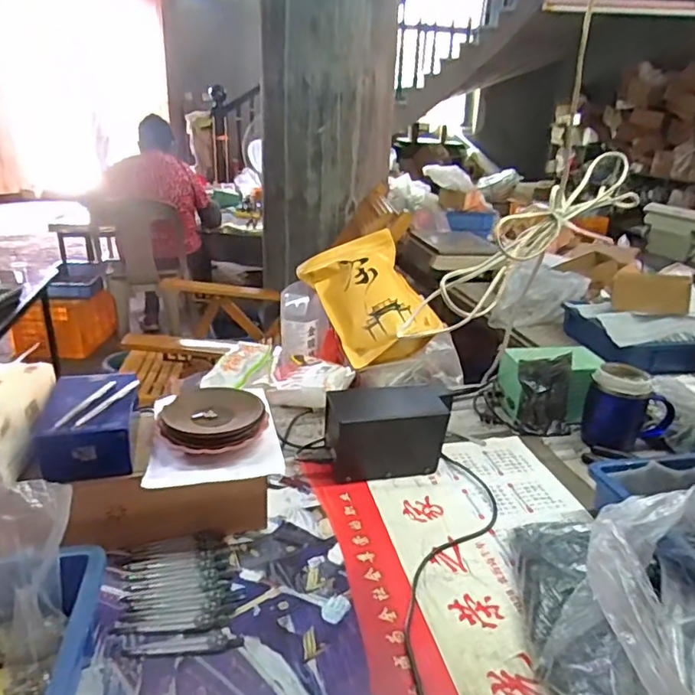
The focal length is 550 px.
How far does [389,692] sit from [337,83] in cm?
162.8

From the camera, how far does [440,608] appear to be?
0.57 meters

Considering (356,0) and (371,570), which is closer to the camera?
(371,570)

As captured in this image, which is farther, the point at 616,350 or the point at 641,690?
the point at 616,350

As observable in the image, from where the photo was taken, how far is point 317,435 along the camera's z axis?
87.0cm

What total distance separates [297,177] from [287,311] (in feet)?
2.86

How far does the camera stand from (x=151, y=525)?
0.63 metres

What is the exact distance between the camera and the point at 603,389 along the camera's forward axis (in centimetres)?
84.9

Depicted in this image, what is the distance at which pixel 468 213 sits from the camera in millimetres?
2133

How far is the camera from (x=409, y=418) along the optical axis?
753 millimetres

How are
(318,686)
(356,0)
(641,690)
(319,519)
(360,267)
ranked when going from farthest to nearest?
(356,0) > (360,267) > (319,519) > (318,686) > (641,690)

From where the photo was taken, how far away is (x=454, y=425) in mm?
911

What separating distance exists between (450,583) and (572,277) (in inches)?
37.97

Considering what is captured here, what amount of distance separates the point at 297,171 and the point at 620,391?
1302 millimetres

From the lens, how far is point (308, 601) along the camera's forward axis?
576mm

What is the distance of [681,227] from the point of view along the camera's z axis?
59.11 inches

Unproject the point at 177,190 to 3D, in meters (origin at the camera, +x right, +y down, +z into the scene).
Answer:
(-0.701, -0.651, 2.255)

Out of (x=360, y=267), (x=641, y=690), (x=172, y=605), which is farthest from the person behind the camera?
(x=360, y=267)

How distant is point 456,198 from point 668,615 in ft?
5.68

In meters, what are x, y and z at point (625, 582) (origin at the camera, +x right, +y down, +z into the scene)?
(0.239, 0.202, 0.469)

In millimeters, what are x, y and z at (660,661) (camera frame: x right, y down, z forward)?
(242, 244, 423)

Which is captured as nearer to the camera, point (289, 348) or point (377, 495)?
point (377, 495)

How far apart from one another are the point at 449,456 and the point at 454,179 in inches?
57.28
